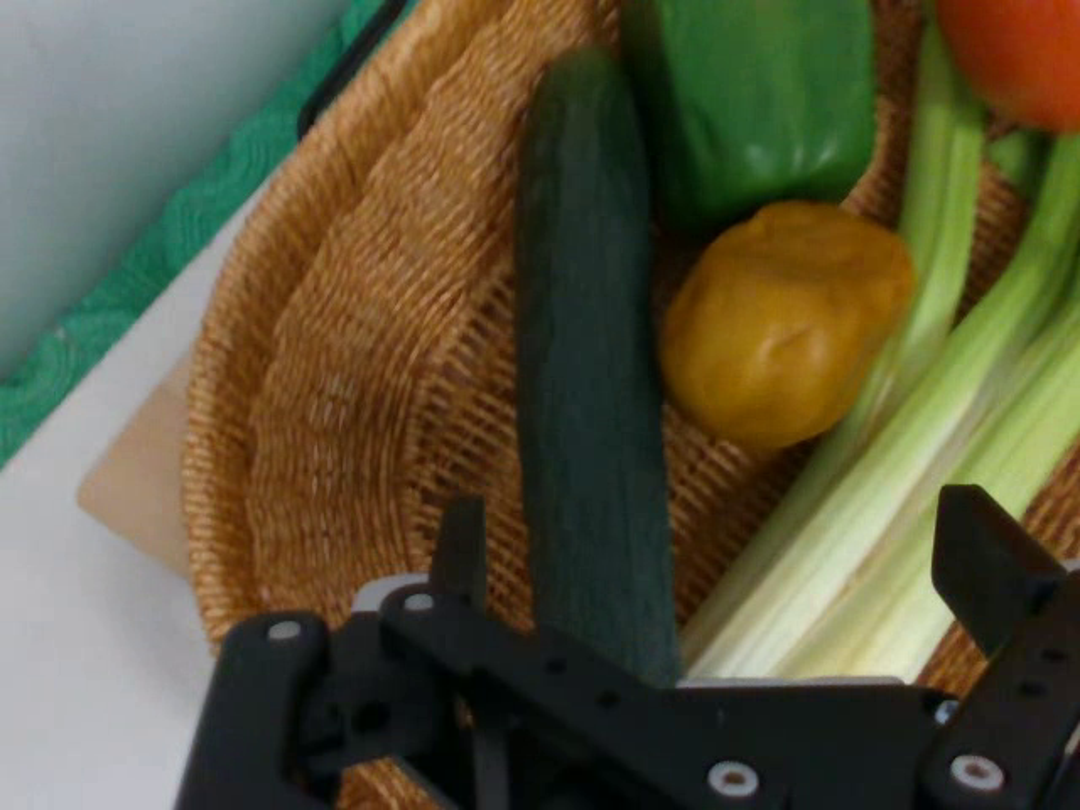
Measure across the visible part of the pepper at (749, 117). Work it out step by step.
Physical span ≈ 6.4 cm
Opposite edges: (645, 117), (874, 117)
Span in the image = 874 − 645 = 229 px
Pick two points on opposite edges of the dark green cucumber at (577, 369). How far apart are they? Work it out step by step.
Physical span ≈ 3.7 cm
Opposite edges: (518, 373), (656, 364)
Span in the image = √((656 − 518)² + (373 − 364)²) = 138 px
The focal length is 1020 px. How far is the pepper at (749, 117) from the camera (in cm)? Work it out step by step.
Distance from the camera = focal length × physical span ÷ span in the image = 1020 × 6.4 ÷ 229 = 28.5 cm
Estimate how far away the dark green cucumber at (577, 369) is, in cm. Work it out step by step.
Distance from the camera = focal length × physical span ÷ span in the image = 1020 × 3.7 ÷ 138 = 27.3 cm
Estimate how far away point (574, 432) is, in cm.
26.1
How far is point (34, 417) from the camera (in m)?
0.517
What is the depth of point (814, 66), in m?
0.283
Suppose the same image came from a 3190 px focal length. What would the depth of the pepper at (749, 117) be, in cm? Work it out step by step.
Distance from the camera = focal length × physical span ÷ span in the image = 3190 × 6.4 ÷ 229 = 89.2 cm
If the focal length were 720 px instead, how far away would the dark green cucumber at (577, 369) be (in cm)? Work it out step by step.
Distance from the camera = focal length × physical span ÷ span in the image = 720 × 3.7 ÷ 138 = 19.3 cm
